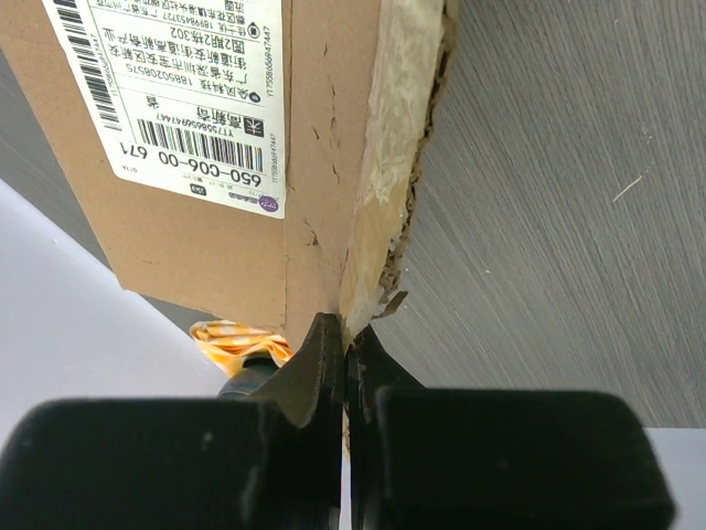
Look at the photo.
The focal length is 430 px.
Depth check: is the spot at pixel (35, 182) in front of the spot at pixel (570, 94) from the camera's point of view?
no
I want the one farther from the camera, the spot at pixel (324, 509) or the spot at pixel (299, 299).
spot at pixel (299, 299)
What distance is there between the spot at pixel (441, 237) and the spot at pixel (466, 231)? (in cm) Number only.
2.2
